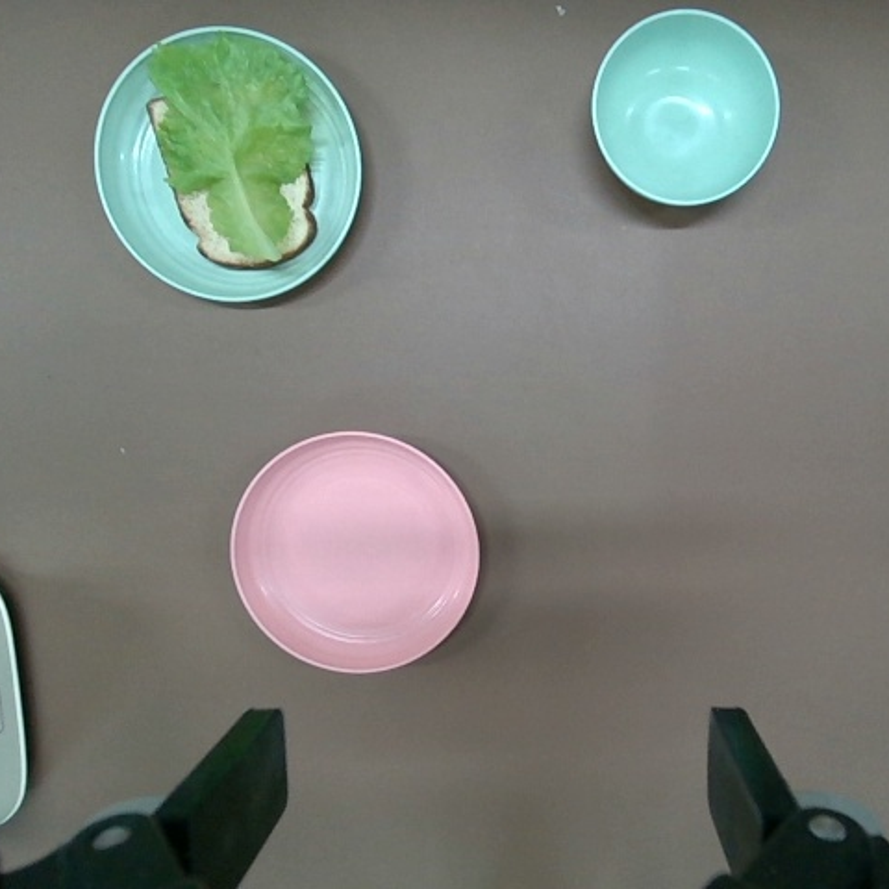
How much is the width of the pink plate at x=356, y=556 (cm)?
19.7 cm
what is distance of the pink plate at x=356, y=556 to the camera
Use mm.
596 mm
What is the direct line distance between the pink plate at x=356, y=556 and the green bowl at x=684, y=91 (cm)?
44.8 cm
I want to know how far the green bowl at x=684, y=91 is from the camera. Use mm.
539 mm
